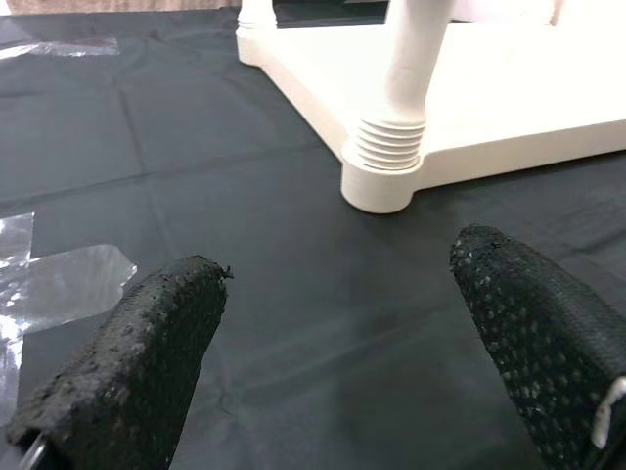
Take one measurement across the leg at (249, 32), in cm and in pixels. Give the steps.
True size ~ 4.1 cm
Opposite edges: (237, 32), (271, 32)
Size in pixels = 271 - 237 = 34 px
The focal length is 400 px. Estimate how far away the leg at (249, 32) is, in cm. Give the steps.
Distance = focal length * true size / size in pixels = 400 * 4.1 / 34 = 48.2 cm
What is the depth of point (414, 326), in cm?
20.8
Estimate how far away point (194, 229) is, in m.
0.256
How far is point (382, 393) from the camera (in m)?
0.179
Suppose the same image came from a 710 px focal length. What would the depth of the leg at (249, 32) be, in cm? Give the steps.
Distance = focal length * true size / size in pixels = 710 * 4.1 / 34 = 85.6 cm
